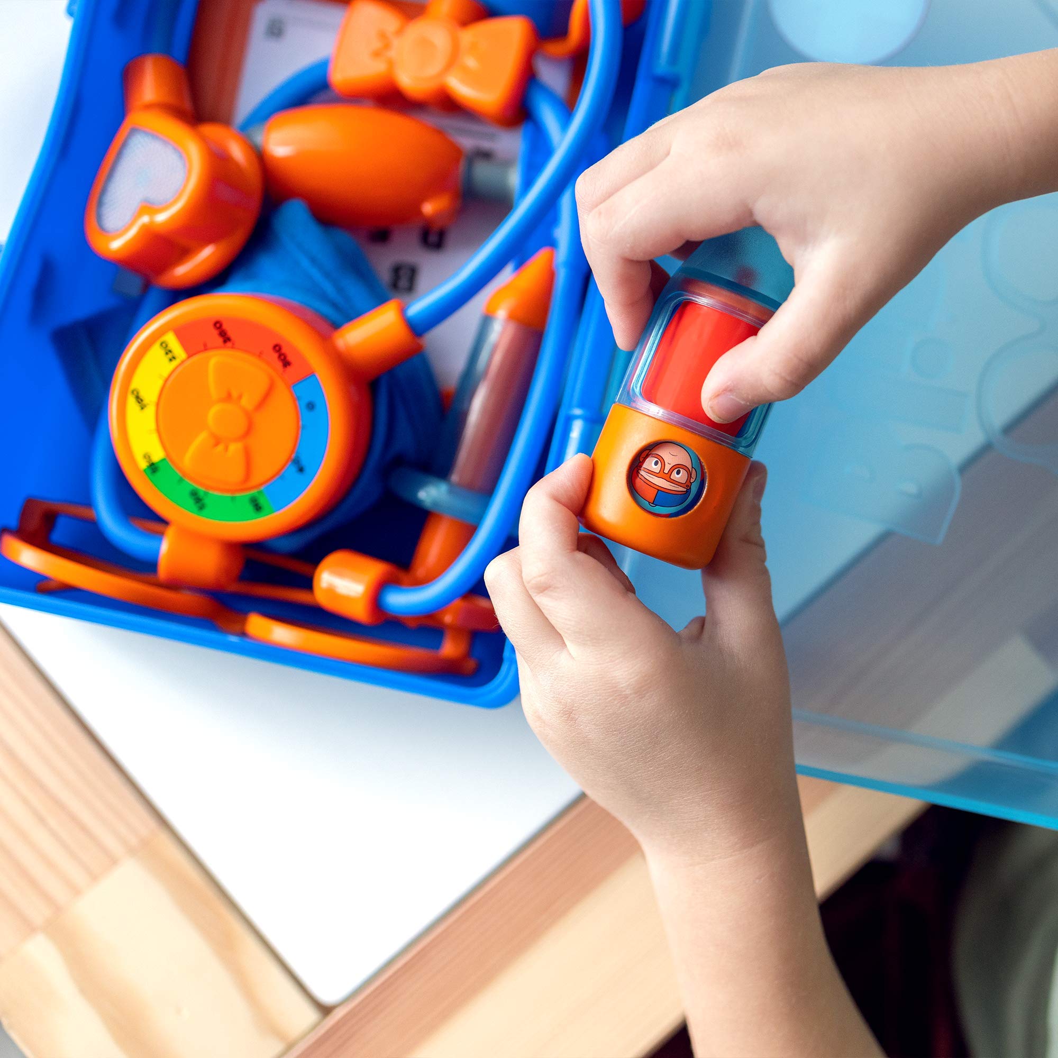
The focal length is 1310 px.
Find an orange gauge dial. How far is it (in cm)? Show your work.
Pixel: (237, 417)
Edge pixels: (114, 376), (362, 459)
Size in the image = √((362 - 114)² + (459 - 376)²) = 262 px
True size ≈ 7.0 cm
Depth = focal length × true size / size in the image = 1310 × 7.0 / 262 = 35.0 cm
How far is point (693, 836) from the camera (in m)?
0.303
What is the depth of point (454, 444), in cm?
37.8
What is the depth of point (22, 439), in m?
0.370
